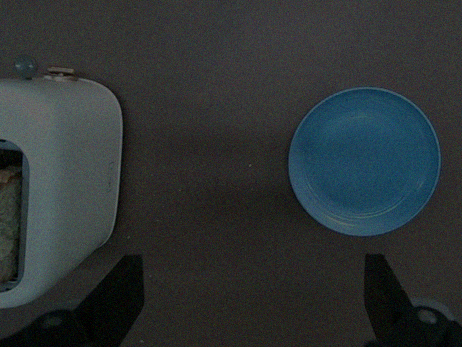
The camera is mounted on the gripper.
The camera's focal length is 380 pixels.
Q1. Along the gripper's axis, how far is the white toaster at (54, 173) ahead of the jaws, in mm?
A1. 191 millimetres

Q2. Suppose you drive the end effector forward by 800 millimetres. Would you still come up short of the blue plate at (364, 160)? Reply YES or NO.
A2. NO

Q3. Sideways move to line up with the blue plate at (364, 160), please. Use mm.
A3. Right 125 millimetres

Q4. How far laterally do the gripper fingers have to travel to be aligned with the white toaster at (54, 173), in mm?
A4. Left 204 millimetres

